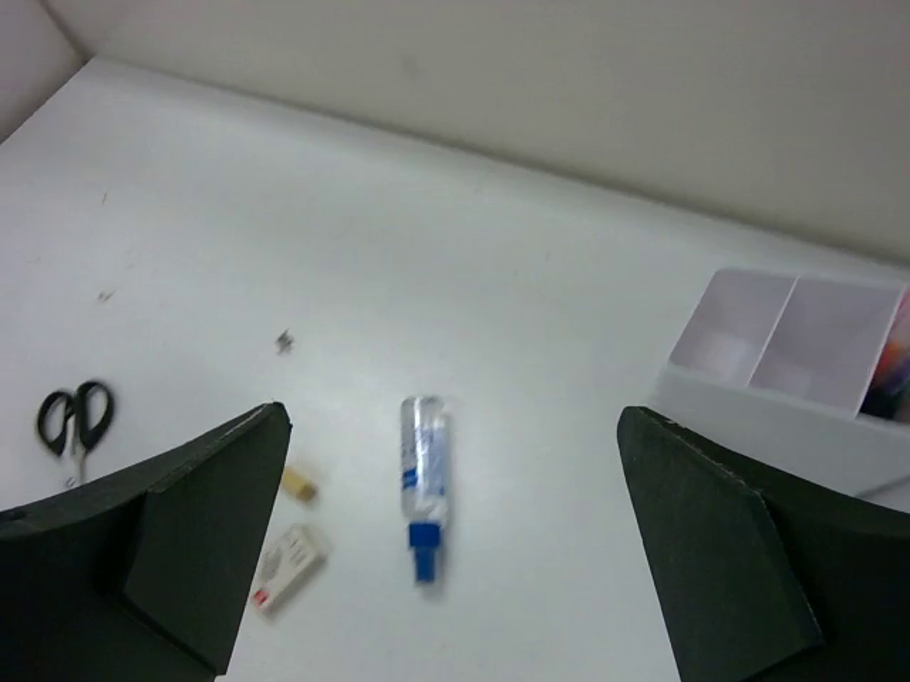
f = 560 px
### Is the white organiser at pixel column 796, row 355 left or right of the gripper, and by how much? Reply in plain English.
About 248 mm right, I think.

### Is the blue-tipped tube at pixel column 424, row 483 left or right of the gripper, and by how much? Reply in plain English.
About 18 mm left, I think.

### Robot, how far forward along the approach axis is the white organiser at pixel column 796, row 355 from your fingertips? Reply in plain English.
I'd say 172 mm.

